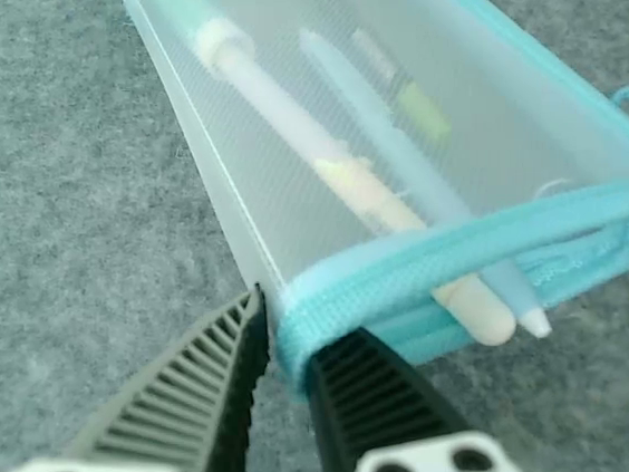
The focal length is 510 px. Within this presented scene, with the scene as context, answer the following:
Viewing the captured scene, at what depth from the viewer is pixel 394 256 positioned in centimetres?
11.5

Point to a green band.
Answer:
(421, 111)

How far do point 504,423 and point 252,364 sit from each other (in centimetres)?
8.5

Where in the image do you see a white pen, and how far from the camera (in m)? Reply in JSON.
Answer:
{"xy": [294, 128], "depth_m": 0.154}

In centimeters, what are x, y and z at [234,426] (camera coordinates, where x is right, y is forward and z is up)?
(-1.5, 9.4, -3.5)

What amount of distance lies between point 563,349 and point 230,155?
119 millimetres

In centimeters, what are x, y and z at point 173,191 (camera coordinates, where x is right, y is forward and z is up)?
(-5.0, 18.2, 1.6)

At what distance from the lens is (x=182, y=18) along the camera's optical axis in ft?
0.560

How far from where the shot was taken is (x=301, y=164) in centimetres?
14.9

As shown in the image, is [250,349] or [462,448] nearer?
[462,448]

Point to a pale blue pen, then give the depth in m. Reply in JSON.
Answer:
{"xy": [416, 180], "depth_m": 0.148}

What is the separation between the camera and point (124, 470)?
0.073 metres

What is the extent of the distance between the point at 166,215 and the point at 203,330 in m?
0.076

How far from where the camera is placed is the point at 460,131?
158mm

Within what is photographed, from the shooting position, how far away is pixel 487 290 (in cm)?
12.9

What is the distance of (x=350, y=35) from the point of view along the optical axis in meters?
0.175

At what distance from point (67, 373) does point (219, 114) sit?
0.092 metres

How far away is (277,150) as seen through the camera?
15.1cm

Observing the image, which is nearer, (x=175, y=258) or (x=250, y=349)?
(x=250, y=349)
